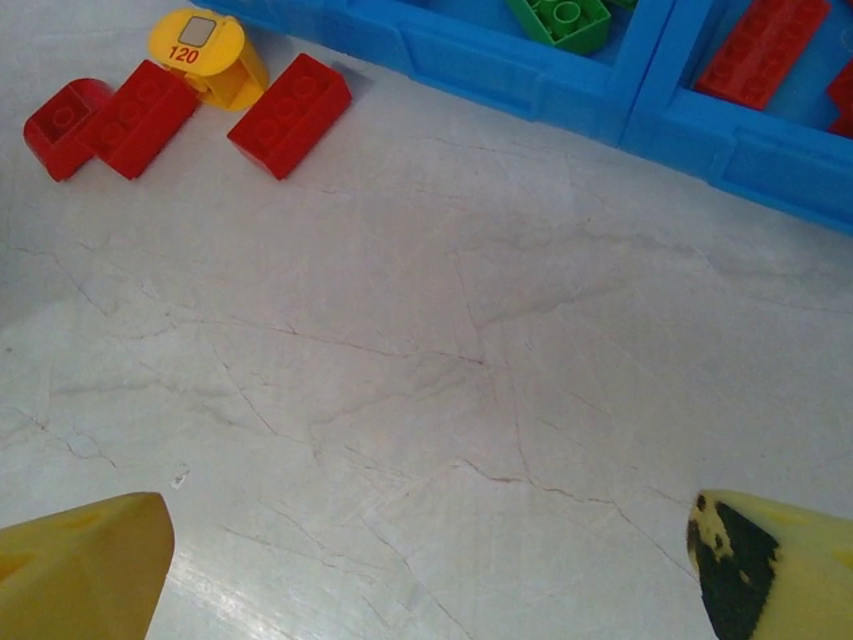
<question>If someone wants to set a spoon beside the yellow lego seen at (x=203, y=46) on the same side as the gripper, which side, left or right, in the camera's view should they use?</question>
<answer>right</answer>
<question>Would you need to subtract from the red lego seen at (x=297, y=110)'s x-coordinate to reach the centre's x?</question>
<answer>no</answer>
<question>After a horizontal flip of this photo, the gripper would be on which side of the yellow lego seen at (x=203, y=46): left or right?</question>
<answer>left</answer>
